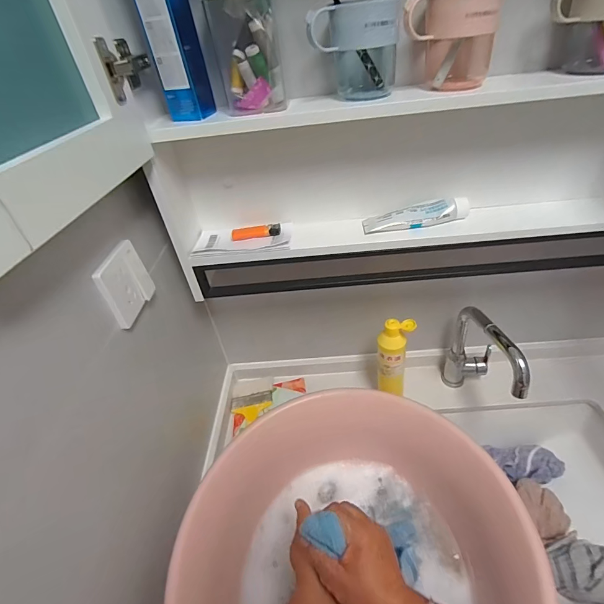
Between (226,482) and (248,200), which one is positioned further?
(248,200)

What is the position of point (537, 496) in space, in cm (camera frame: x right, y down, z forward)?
(44.8, 36.8, 69.1)

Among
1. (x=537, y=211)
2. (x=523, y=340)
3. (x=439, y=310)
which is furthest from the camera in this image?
(x=523, y=340)

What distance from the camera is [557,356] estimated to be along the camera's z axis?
854 mm

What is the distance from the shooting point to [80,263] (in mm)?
418

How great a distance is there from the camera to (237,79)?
45.5cm

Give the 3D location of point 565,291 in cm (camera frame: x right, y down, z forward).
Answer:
(63.0, -2.5, 84.2)

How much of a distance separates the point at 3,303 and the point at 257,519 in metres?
0.45

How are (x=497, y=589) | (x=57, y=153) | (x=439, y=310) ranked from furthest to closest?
1. (x=439, y=310)
2. (x=497, y=589)
3. (x=57, y=153)

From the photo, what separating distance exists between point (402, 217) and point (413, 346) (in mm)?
389

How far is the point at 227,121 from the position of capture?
18.61 inches

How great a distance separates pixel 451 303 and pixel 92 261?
0.67 m

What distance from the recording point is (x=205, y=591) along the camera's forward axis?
468 mm

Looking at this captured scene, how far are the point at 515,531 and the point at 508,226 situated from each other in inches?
17.45

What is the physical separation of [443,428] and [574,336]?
55.4 cm

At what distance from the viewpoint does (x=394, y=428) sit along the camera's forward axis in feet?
1.97

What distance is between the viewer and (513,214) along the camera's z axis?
618 millimetres

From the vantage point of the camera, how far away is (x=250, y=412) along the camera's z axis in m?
0.81

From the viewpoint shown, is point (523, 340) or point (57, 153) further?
point (523, 340)

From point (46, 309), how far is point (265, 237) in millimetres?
321

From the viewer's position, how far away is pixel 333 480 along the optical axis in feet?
2.10

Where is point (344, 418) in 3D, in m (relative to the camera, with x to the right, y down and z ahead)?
(0.072, 0.195, 0.620)

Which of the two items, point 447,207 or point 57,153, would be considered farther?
point 447,207
